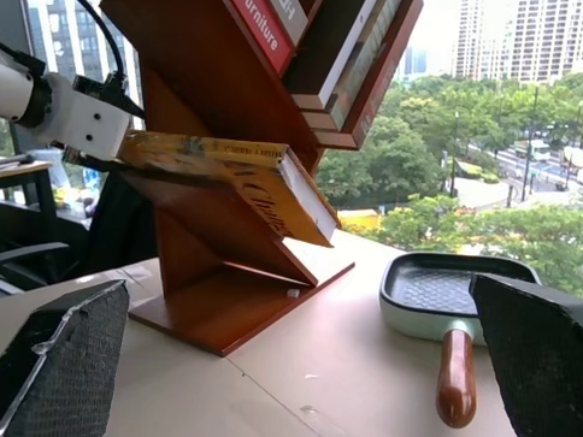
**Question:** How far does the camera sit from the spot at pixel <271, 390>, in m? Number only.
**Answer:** 0.426

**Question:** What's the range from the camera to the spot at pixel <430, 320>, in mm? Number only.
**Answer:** 494

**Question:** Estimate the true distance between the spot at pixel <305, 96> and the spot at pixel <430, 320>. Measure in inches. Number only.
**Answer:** 10.2

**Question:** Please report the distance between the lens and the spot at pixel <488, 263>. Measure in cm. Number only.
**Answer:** 62.3

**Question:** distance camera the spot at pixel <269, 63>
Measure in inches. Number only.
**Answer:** 16.2

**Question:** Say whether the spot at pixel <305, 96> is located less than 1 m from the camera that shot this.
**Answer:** yes

